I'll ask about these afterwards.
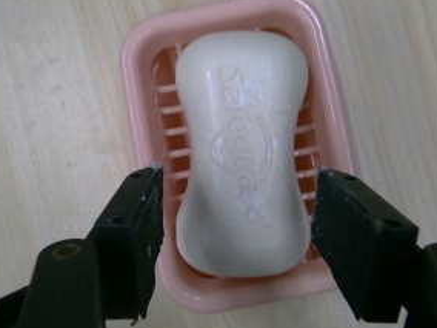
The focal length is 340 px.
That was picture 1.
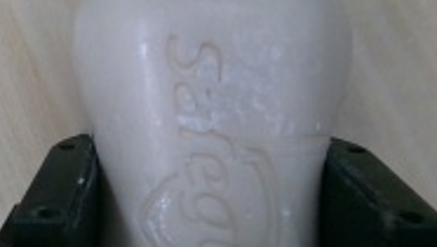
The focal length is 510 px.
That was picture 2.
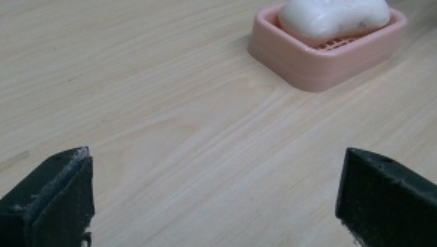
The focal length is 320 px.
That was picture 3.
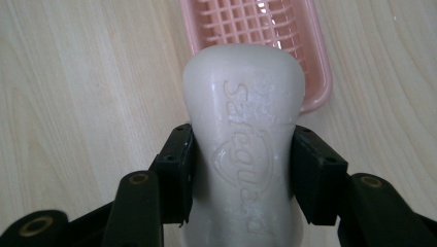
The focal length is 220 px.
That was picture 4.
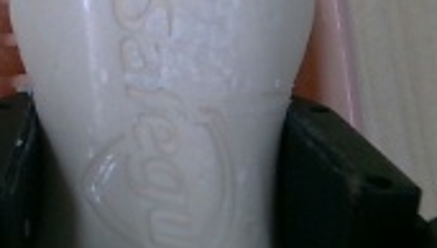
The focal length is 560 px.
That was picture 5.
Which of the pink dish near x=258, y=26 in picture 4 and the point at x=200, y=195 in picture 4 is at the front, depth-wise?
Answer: point at x=200, y=195 in picture 4
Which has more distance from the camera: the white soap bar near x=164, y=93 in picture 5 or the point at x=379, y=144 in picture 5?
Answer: point at x=379, y=144 in picture 5
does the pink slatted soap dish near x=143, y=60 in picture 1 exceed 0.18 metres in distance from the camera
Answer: nope
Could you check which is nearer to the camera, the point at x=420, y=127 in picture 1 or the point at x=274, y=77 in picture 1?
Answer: point at x=274, y=77 in picture 1
